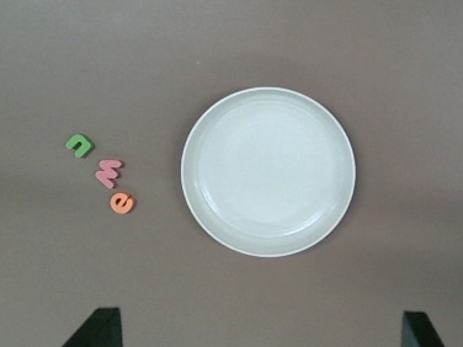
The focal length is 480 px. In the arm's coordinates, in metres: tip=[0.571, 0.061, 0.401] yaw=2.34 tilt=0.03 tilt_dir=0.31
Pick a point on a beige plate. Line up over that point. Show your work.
Beige plate: at (266, 171)
Spot straight below the gripper: (289, 151)
Error right in the picture ≈ -0.026 m
Error up in the picture ≈ -0.024 m
Picture right, in the arm's axes = (cos(yaw), sin(yaw)) = (cos(2.34), sin(2.34)) = (-0.696, 0.718)
Picture up, in the arm's axes = (-sin(yaw), cos(yaw)) = (-0.718, -0.696)
Move = error right × picture right + error up × picture up = -0.026 × (-0.696, 0.718) + (-0.024) × (-0.718, -0.696) = (0.035, -0.002) m
New position = tip + move = (0.571, 0.061) + (0.035, -0.002) = (0.606, 0.059) m
Distance to move = √(0.035² + (-0.002)²) = 0.035 m
Lined up already (within 0.02 m)? 0.035 ≥ 0.02, so no
